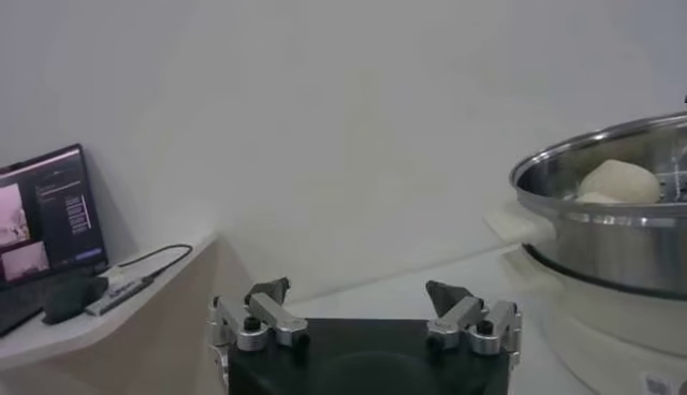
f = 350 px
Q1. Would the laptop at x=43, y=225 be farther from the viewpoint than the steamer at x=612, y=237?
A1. Yep.

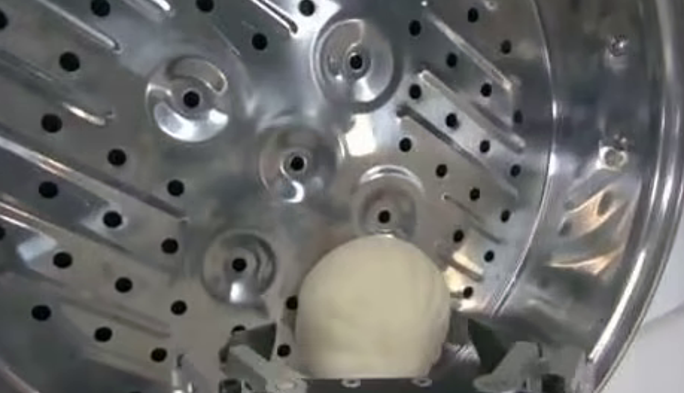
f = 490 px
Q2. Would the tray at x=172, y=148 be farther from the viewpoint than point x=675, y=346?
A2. Nope.

